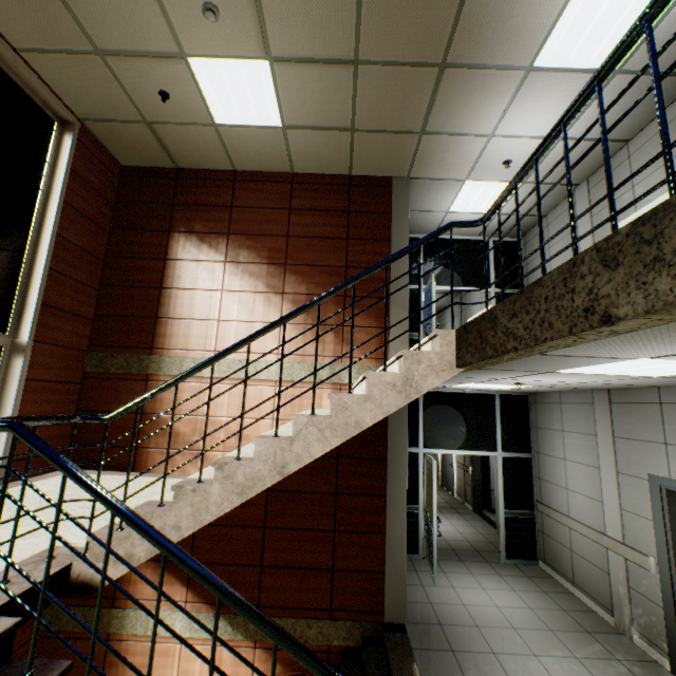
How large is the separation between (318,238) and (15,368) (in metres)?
4.47

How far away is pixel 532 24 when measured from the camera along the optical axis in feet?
11.3

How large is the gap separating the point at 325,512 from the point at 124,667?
3.31 metres

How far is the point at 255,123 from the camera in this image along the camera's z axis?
486cm

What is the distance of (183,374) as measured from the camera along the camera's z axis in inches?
104

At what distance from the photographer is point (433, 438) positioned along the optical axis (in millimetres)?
6984

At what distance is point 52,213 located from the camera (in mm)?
4598

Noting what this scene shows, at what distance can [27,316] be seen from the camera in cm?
433

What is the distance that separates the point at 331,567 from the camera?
15.6 ft

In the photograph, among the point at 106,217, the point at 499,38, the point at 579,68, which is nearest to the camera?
the point at 499,38

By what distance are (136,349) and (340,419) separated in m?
4.29

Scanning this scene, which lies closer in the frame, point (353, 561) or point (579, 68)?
point (579, 68)

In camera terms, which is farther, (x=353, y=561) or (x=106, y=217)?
(x=106, y=217)

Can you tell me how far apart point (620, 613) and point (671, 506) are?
6.02 ft

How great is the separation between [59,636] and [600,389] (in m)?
6.45

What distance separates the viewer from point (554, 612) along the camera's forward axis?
16.5 feet

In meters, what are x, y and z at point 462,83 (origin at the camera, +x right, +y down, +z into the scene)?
(1.51, -3.10, 4.12)

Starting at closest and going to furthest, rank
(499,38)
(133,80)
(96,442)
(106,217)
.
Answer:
1. (499,38)
2. (133,80)
3. (96,442)
4. (106,217)

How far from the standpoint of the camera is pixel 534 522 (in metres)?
6.68

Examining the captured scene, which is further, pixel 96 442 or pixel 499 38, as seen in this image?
pixel 96 442

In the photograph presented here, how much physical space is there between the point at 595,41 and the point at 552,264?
12.2ft

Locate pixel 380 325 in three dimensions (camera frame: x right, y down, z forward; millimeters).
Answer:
(683, -194, 5398)

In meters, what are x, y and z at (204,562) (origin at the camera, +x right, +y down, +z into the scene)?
(-1.88, 3.16, 4.77)
